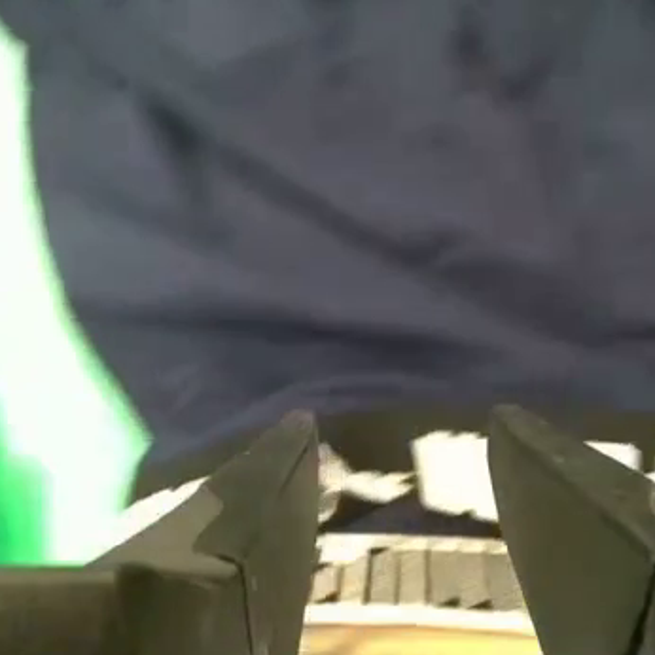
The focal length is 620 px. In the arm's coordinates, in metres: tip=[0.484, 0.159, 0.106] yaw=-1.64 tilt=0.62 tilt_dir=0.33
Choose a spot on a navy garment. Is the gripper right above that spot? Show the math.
Navy garment: pixel (540, 201)
Where the gripper would land: (455, 459)
Gap right in the picture ~ 0.033 m
Gap up in the picture ~ 0.087 m
Picture right, in the arm's axes = (cos(yaw), sin(yaw)) = (cos(-1.64), sin(-1.64)) = (-0.069, -0.998)
Picture up, in the arm's axes = (-sin(yaw), cos(yaw)) = (0.998, -0.069)
Move = gap right * picture right + gap up * picture up = 0.033 * (-0.069, -0.998) + 0.087 * (0.998, -0.069) = (0.085, -0.039) m
Goal = tip + move = (0.484, 0.159) + (0.085, -0.039) = (0.569, 0.120) m
Distance to move = sqrt(0.085**2 + (-0.039)**2) = 0.094 m
Lined up (within 0.02 m)? 0.094 >= 0.02, so no
